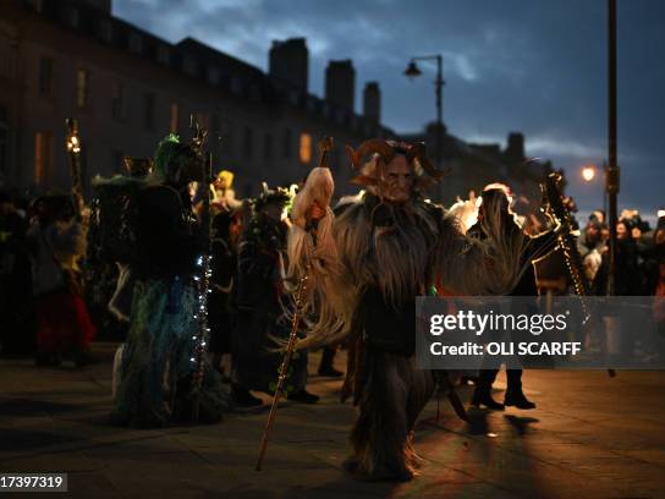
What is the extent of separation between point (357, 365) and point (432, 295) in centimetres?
70

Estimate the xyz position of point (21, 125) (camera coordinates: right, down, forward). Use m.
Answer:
(-9.77, -3.90, 33.12)

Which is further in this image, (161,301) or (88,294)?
(88,294)

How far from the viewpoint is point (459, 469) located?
23.3ft

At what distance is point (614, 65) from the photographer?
17.3 meters

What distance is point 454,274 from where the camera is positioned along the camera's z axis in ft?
22.6

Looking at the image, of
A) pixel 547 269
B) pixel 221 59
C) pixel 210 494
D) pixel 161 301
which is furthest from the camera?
pixel 221 59

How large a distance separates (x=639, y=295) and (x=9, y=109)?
22523 mm

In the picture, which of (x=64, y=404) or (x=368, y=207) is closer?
(x=368, y=207)

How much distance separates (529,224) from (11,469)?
21.5 feet

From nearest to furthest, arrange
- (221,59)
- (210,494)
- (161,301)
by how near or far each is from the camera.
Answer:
(210,494)
(161,301)
(221,59)

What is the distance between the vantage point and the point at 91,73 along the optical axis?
36.8 m

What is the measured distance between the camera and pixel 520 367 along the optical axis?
410 inches

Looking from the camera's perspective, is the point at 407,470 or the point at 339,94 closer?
the point at 407,470

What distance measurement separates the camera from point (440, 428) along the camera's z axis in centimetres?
902

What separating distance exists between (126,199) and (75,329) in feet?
16.3

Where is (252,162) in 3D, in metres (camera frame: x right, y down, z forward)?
(-3.64, -3.97, 47.81)

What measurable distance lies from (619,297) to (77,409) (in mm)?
9439

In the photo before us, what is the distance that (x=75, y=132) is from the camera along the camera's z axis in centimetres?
1372

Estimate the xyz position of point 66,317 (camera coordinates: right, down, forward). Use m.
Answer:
(-3.29, 0.84, 13.05)

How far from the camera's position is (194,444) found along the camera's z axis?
25.1 ft

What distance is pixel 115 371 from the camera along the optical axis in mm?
8504

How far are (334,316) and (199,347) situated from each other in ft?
5.86
